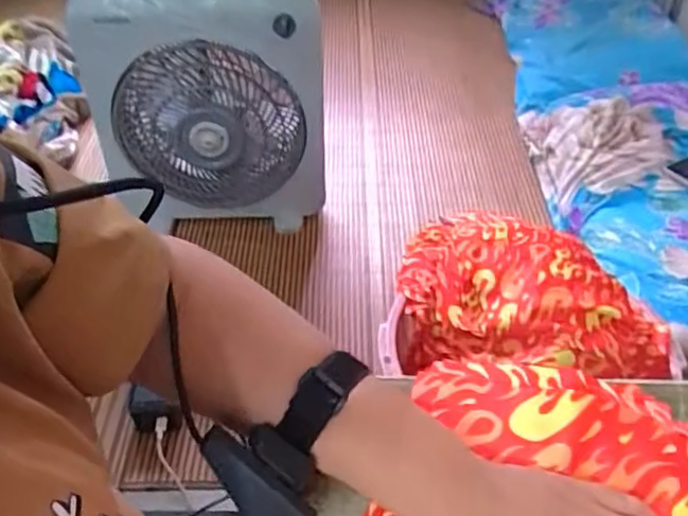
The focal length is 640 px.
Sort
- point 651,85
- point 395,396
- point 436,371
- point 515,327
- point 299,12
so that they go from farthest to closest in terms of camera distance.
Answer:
point 651,85, point 299,12, point 515,327, point 436,371, point 395,396

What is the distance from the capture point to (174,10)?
0.805m

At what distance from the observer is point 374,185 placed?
1.173 meters

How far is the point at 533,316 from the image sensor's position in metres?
0.655

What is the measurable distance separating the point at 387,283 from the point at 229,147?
303 millimetres

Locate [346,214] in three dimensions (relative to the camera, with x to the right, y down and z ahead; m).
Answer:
(0.004, -0.075, 1.102)

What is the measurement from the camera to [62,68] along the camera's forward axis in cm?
127.7

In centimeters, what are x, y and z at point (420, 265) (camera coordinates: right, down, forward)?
(9.2, 0.9, 77.5)

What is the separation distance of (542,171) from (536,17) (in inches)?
23.05

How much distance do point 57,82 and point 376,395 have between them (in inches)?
44.90

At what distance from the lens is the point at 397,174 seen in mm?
1161

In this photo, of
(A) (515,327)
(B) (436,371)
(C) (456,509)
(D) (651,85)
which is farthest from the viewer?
(D) (651,85)

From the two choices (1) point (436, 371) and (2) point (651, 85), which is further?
(2) point (651, 85)

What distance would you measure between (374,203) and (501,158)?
0.249 meters

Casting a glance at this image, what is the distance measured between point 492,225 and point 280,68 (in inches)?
14.09

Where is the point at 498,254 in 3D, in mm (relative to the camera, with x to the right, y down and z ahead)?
(174, -4, 721)

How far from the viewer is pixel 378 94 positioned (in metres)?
1.270

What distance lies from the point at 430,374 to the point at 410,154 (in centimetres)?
82.5

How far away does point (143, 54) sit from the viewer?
839mm

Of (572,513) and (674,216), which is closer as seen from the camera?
(572,513)

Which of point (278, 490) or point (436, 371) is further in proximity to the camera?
point (436, 371)

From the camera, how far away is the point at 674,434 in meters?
0.394

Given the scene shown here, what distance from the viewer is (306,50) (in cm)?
84.3
